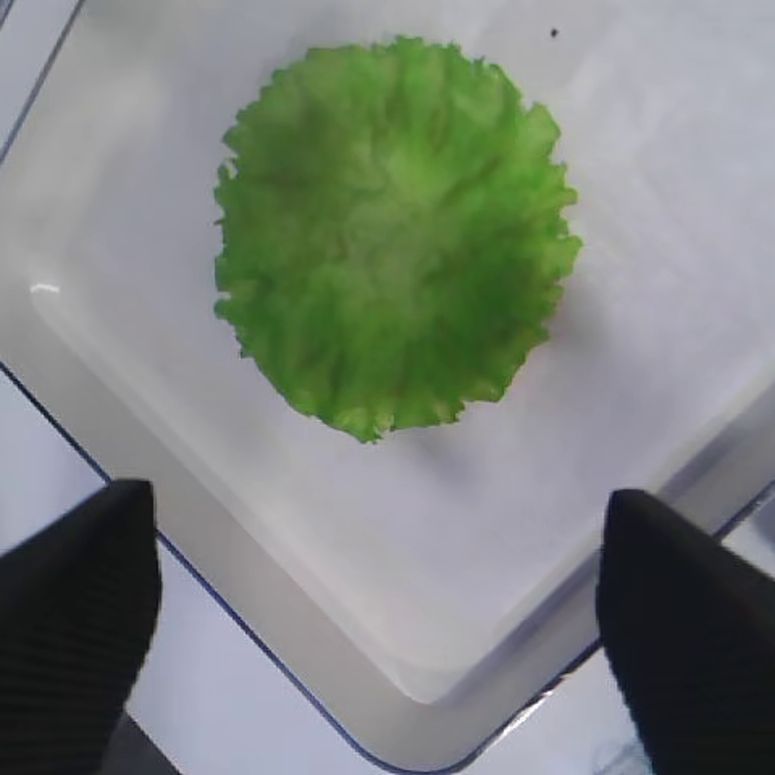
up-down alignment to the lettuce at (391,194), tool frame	up by 3cm
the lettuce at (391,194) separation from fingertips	13cm
